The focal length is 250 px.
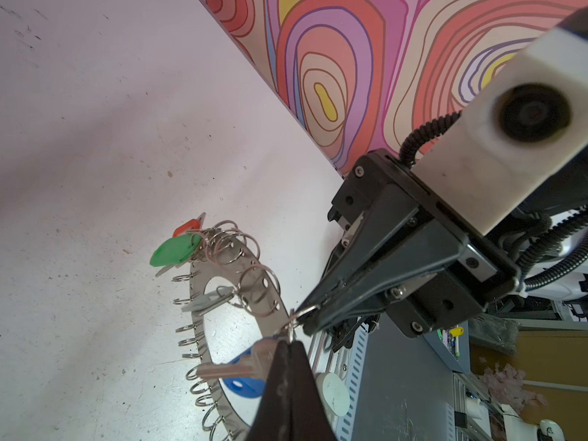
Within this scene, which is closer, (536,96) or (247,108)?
(536,96)

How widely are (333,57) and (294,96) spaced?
12.6 centimetres

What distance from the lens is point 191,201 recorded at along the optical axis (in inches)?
13.46

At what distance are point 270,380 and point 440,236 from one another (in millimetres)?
97

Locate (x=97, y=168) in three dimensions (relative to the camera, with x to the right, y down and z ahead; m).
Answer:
(-0.227, -0.055, 0.278)

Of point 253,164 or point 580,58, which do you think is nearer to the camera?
point 580,58

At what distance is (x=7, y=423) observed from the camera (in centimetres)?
19.1

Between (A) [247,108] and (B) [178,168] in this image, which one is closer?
(B) [178,168]

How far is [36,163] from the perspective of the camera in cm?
24.4

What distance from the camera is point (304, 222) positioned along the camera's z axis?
48.1 cm

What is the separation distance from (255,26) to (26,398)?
647 mm

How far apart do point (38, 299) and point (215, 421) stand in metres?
0.214

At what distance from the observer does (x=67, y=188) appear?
255 mm

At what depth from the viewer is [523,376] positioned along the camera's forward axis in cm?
181.0

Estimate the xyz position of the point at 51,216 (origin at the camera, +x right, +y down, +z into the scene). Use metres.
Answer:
(-0.242, -0.004, 0.241)

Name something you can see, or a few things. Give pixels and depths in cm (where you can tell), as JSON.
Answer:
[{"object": "blue tag", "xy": [243, 383]}, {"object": "red-orange tag", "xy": [186, 226]}, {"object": "silver key", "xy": [228, 368], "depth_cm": 12.7}, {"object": "green tag", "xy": [174, 250]}]

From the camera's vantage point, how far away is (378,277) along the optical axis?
0.111 metres

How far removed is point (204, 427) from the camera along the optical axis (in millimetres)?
275
